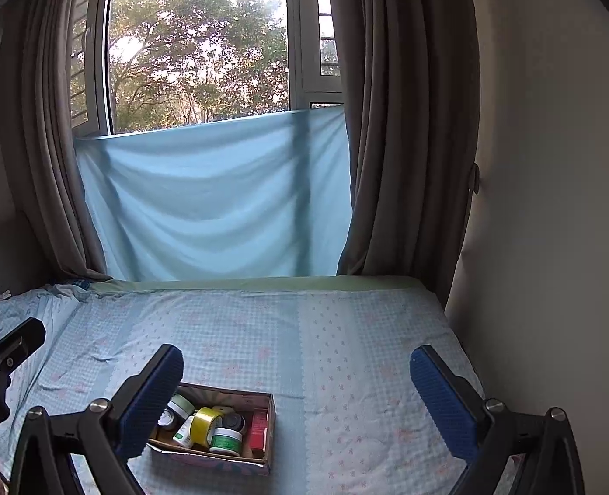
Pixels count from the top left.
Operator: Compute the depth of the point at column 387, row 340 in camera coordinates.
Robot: 76.0cm
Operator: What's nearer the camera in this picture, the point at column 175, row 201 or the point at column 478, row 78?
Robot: The point at column 478, row 78
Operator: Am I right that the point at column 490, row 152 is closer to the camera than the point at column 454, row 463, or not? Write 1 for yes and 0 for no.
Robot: 0
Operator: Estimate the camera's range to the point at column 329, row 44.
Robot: 83.1cm
